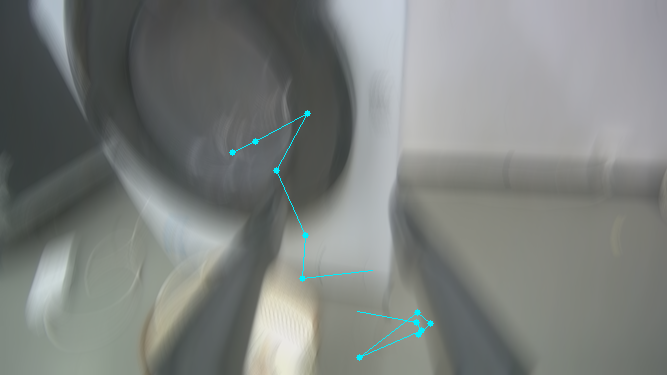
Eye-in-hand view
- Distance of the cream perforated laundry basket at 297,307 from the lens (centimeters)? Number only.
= 52.0
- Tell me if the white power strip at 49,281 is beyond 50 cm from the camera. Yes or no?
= Yes.
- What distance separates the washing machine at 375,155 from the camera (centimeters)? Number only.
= 39.9
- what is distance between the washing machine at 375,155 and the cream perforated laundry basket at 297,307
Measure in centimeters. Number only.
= 35.0
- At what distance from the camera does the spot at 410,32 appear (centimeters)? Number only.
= 75.3
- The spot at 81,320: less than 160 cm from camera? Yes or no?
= Yes.
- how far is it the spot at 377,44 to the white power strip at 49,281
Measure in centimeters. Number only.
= 109.6
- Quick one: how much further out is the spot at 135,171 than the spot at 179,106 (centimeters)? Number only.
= 8.7
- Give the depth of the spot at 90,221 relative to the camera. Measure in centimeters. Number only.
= 101.3
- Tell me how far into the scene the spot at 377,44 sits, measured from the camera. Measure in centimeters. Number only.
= 31.2
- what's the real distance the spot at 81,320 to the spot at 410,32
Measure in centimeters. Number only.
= 122.0
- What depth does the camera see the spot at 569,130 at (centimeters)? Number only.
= 79.9
